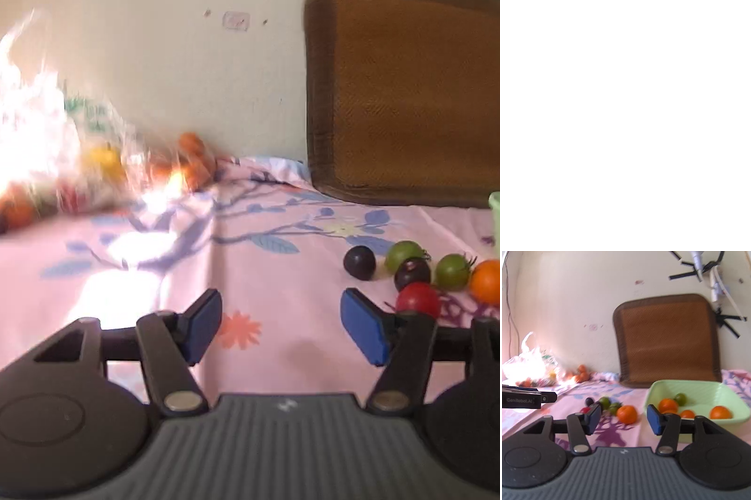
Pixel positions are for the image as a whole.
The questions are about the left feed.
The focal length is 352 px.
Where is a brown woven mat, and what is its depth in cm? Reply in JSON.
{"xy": [417, 89], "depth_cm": 44.6}
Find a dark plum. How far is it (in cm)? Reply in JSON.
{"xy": [359, 262], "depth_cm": 24.5}
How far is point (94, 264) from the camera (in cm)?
23.1
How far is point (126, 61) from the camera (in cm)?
40.0
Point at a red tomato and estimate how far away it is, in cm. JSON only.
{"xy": [418, 301], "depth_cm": 19.5}
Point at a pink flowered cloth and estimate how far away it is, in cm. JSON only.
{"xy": [269, 277], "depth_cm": 24.2}
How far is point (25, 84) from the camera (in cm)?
25.4
